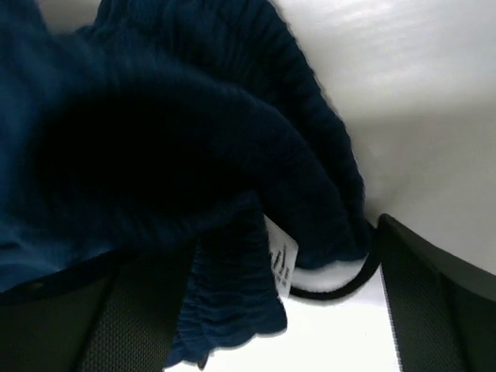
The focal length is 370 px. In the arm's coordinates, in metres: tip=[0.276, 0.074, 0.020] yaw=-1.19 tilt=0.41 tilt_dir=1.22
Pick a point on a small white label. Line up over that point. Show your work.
Small white label: at (281, 262)
Going straight down, the gripper lands at: (285, 219)
Error right in the image: about 0.005 m
Error up in the image: about -0.005 m
Image right, in the arm's axes = (cos(yaw), sin(yaw)) = (cos(-1.19), sin(-1.19)) = (0.372, -0.928)
Image up, in the arm's axes = (-sin(yaw), cos(yaw)) = (0.928, 0.372)
Move = error right * image right + error up * image up = 0.005 * (0.372, -0.928) + (-0.005) * (0.928, 0.372) = (-0.003, -0.007) m
Target = tip + move = (0.276, 0.074) + (-0.003, -0.007) = (0.273, 0.067) m
Length of the move = sqrt((-0.003)^2 + (-0.007)^2) = 0.008 m
Already lined up (within 0.02 m)? 0.008 < 0.02, so yes
